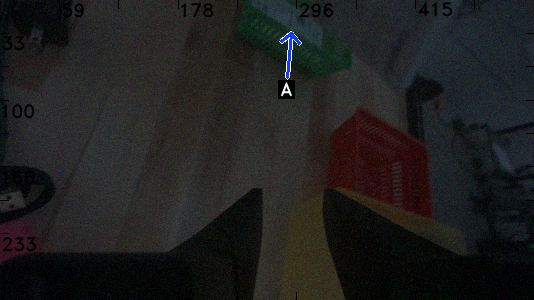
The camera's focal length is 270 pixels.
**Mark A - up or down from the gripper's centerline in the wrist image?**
up

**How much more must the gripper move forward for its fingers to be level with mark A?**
23.3 centimeters

